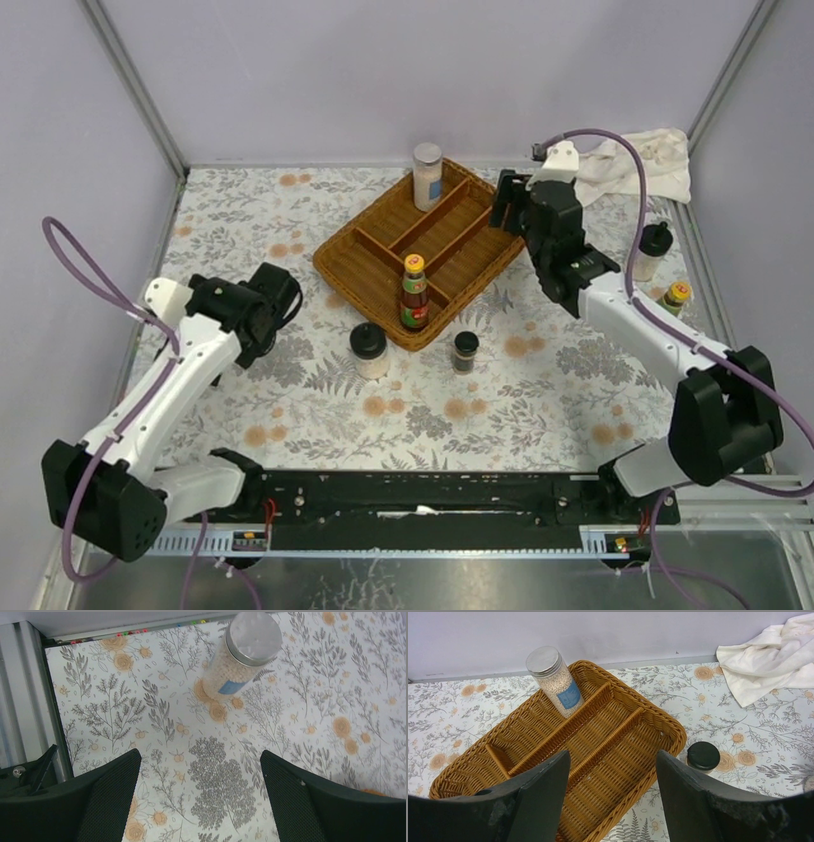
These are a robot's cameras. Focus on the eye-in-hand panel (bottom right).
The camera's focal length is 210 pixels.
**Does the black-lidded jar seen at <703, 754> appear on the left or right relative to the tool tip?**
right

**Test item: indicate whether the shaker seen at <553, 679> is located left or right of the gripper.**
left

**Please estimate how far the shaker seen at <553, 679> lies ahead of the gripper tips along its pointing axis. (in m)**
0.197

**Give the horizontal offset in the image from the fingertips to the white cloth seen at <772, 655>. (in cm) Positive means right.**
31.2

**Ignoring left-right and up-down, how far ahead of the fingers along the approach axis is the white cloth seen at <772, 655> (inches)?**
11.2

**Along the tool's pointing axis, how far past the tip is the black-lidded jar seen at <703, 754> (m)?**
0.069

